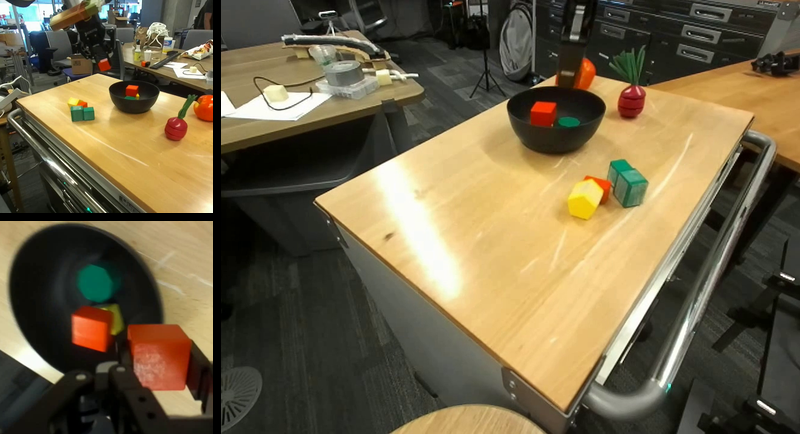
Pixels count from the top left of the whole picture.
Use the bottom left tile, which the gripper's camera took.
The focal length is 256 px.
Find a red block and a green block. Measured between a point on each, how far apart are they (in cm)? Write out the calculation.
Red block: pixel (91, 328), depth ≈ 26.1 cm
Green block: pixel (95, 282), depth ≈ 26.6 cm
Difference in the image plane ≈ 4.8 cm
Depth difference = 26.6 - 26.1 = 0.5 cm
Distance = √(difference in the image plane² + depth difference²) = √(4.8² + 0.5²) = 4.8 cm
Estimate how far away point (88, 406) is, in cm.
11.6
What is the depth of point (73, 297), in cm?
32.2
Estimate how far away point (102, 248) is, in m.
0.280
